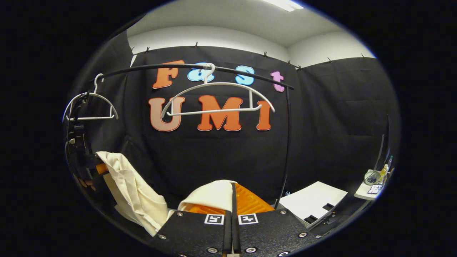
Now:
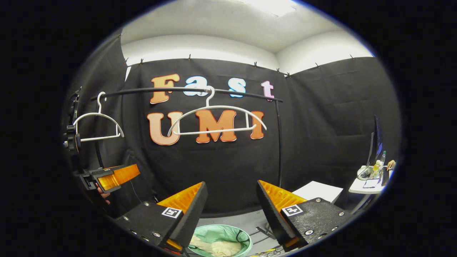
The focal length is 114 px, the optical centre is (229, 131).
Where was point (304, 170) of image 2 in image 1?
[311, 168]
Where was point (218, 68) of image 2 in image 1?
[226, 56]
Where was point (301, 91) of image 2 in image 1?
[312, 84]
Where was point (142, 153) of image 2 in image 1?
[141, 140]
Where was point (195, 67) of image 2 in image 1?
[202, 54]
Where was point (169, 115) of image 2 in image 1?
[171, 99]
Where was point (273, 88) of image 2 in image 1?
[283, 79]
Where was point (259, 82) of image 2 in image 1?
[269, 71]
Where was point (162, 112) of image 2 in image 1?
[164, 97]
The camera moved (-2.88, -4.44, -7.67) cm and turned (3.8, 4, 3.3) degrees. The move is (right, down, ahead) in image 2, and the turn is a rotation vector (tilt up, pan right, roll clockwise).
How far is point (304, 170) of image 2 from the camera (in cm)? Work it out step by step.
In image 1: (311, 168)
Lens distortion: too large to triangulate
Estimated depth ~ 116.1 cm
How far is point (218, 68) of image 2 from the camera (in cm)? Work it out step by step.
In image 1: (226, 56)
Lens distortion: too large to triangulate
Estimated depth ~ 110.7 cm
